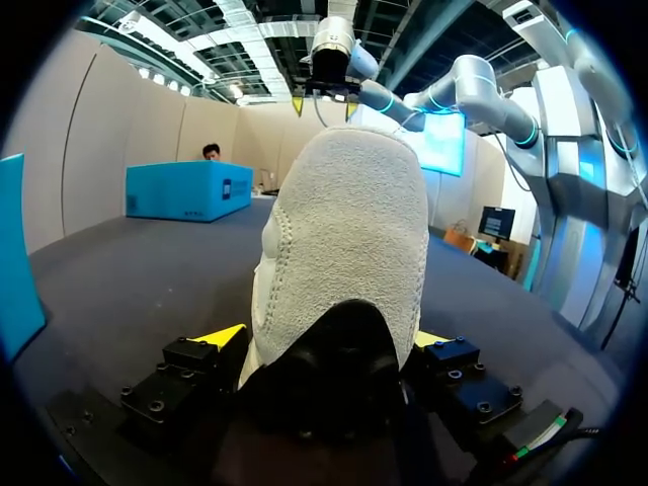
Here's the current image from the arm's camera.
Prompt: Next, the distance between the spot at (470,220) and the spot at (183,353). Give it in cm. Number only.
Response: 282.2

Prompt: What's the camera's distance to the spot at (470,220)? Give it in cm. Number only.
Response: 214.9

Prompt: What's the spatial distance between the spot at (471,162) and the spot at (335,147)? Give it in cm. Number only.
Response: 273.6

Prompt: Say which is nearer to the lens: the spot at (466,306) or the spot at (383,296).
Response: spot at (383,296)

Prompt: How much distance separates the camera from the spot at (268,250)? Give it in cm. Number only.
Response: 8.2

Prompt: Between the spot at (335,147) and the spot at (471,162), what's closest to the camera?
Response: spot at (335,147)

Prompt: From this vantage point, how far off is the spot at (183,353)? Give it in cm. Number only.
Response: 6.2

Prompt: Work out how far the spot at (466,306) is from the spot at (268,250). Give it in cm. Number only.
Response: 23.8

